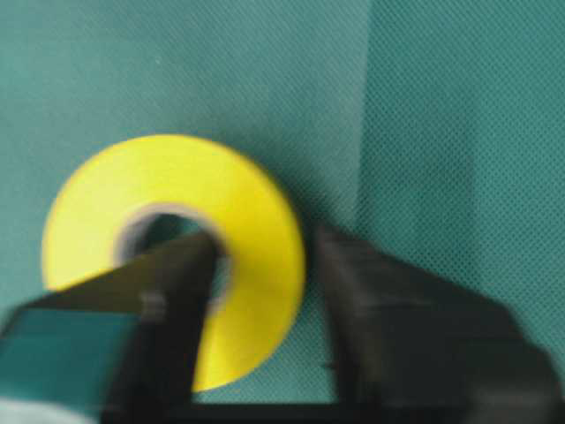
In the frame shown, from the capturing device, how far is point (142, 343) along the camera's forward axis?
0.083 metres

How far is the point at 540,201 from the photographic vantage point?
16.4 centimetres

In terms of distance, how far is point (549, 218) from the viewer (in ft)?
0.537

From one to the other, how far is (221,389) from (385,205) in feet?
0.251

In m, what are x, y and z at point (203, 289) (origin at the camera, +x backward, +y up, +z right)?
(-0.128, -0.015, -0.017)

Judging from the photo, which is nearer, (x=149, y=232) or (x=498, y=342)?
(x=498, y=342)

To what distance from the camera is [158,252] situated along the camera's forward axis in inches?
4.83

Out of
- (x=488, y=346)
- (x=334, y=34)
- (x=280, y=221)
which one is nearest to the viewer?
(x=488, y=346)

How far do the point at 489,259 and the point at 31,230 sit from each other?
14.0 centimetres

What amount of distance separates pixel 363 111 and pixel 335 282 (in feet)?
0.214

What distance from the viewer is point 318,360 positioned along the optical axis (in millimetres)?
174

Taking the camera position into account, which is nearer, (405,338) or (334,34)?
(405,338)

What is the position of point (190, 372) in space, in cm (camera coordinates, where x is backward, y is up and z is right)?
(-12.1, -3.2, -1.9)

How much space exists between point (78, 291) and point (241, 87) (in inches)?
3.68

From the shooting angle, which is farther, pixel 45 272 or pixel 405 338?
pixel 45 272

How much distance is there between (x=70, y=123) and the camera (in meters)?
0.177

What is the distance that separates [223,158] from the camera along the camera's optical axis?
5.75 inches

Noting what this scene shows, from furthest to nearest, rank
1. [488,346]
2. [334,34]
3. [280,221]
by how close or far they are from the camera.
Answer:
[334,34] > [280,221] > [488,346]

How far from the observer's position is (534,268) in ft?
0.542

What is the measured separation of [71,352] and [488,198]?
12.7cm

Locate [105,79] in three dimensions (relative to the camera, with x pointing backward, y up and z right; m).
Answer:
(-0.175, 0.043, -0.053)

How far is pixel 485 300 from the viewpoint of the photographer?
9.3 centimetres
